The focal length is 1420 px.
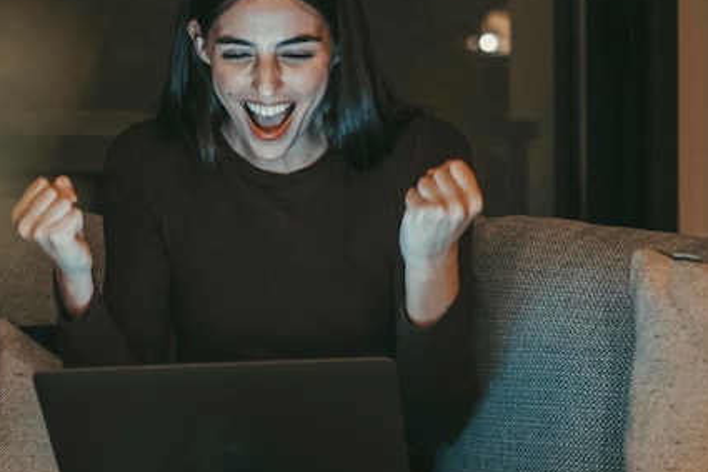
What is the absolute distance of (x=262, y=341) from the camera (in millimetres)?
1692

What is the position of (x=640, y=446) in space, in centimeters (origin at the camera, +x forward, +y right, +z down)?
(150, 30, 22)

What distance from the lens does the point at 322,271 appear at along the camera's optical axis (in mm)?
1707

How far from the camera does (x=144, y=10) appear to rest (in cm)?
289

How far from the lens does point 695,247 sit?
5.73ft

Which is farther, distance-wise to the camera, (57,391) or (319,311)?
(319,311)

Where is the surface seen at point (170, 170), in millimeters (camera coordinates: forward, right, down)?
(1785, -232, -82)

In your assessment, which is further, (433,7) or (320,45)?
(433,7)

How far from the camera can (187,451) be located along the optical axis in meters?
1.32

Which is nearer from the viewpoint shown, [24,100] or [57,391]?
[57,391]

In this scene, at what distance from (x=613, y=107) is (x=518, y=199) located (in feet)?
1.06

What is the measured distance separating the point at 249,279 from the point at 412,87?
5.16 ft

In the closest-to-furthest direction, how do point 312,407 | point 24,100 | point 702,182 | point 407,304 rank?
point 312,407, point 407,304, point 24,100, point 702,182

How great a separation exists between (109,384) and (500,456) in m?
0.58

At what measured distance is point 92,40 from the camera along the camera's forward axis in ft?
9.32

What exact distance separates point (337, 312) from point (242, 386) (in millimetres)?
415

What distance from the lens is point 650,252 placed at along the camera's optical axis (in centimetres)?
162

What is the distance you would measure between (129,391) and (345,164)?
55 centimetres

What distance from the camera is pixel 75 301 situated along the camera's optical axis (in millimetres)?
1611

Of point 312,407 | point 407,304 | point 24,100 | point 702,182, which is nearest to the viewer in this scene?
point 312,407

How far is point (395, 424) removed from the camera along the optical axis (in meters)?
1.30

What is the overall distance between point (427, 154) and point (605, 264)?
0.26 metres

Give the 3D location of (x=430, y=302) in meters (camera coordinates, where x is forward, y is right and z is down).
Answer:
(1.54, 0.08, 0.07)
